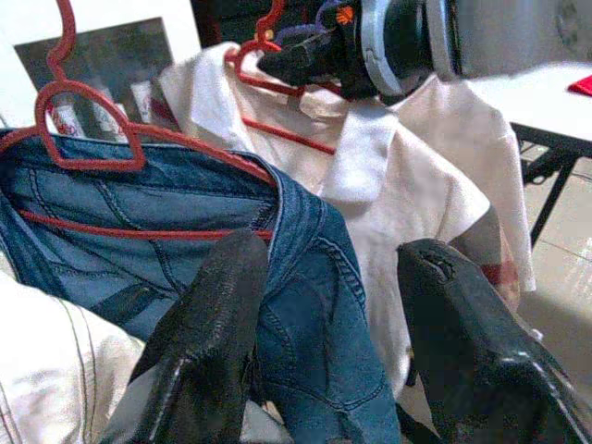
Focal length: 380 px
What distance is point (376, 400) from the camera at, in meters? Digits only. 0.354
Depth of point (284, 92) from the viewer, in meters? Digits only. 0.309
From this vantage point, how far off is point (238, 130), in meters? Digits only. 0.324
